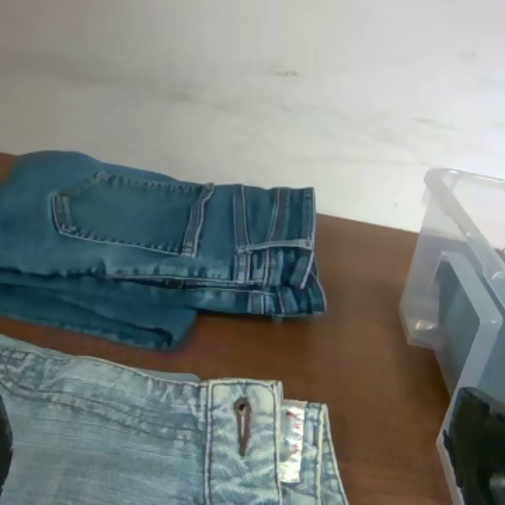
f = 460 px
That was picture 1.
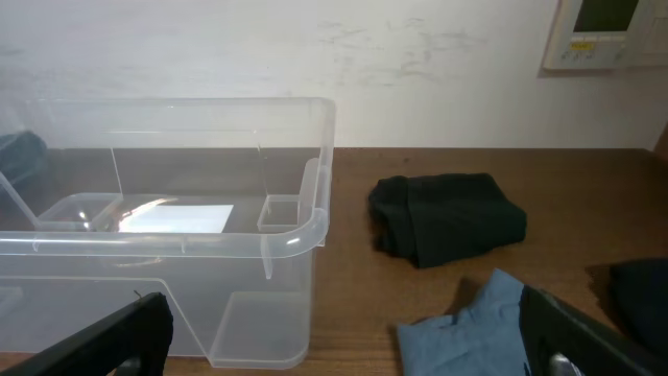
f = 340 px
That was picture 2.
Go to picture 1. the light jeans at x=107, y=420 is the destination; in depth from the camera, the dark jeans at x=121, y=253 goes closer
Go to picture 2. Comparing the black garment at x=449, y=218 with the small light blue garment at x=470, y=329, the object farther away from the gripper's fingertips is the black garment.
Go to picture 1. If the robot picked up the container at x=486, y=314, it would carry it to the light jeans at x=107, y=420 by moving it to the left in the frame.
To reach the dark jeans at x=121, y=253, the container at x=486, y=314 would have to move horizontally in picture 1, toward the left.
